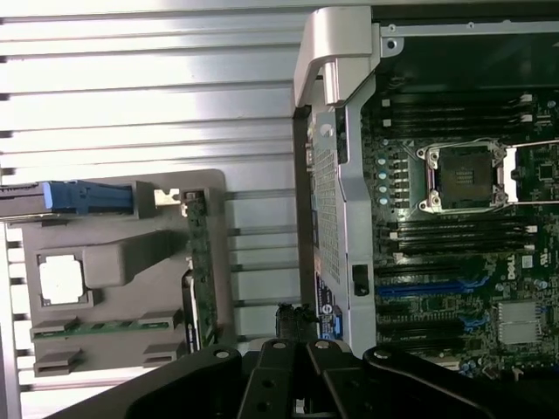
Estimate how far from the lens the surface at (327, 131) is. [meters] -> 0.225 m
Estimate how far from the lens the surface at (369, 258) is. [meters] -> 0.214 m
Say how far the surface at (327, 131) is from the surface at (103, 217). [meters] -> 0.268 m
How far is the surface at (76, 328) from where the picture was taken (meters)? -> 0.352 m
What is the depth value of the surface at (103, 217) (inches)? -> 14.4 in
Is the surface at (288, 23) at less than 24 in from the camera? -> yes
